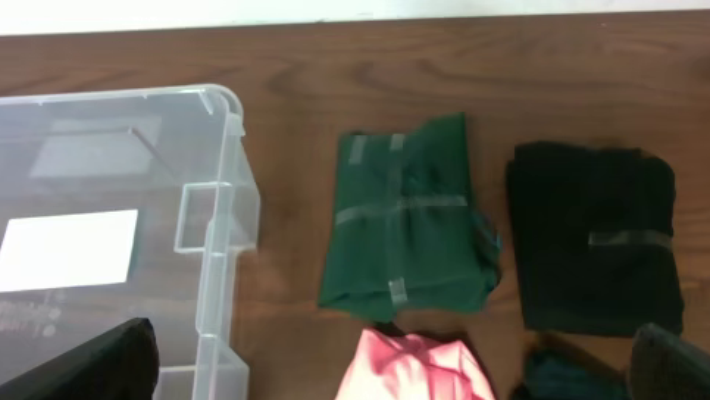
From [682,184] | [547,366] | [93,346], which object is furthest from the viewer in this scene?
[682,184]

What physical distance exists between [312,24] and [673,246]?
1.512 feet

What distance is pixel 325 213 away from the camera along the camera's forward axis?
1.531ft

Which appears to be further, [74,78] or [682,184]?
[74,78]

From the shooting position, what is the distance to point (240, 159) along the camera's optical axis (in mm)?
386

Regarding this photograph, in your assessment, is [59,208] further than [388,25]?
No

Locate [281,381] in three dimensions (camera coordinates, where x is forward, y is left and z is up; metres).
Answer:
(0.404, 0.060, -0.150)

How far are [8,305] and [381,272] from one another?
0.339 metres

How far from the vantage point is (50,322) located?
1.453 feet

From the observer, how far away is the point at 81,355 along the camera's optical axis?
0.079 metres

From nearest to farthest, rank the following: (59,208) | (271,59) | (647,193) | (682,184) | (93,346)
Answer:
(93,346)
(647,193)
(682,184)
(59,208)
(271,59)

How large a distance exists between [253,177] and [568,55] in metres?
0.378

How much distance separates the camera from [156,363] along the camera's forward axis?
0.325ft

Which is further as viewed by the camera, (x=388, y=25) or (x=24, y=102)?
(x=388, y=25)

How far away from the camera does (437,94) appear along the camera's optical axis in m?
0.518

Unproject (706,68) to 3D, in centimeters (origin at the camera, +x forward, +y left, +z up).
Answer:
(50.4, -39.9, 15.0)

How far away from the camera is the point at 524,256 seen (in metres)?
0.408

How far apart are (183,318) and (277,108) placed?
234 mm

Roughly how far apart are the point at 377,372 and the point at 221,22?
44.6 centimetres

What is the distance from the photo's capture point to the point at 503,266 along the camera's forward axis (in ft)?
1.402

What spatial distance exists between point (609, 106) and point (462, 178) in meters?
0.209

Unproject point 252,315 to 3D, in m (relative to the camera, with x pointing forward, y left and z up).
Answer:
(0.430, 0.089, -0.101)

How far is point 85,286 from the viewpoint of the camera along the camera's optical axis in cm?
45.5
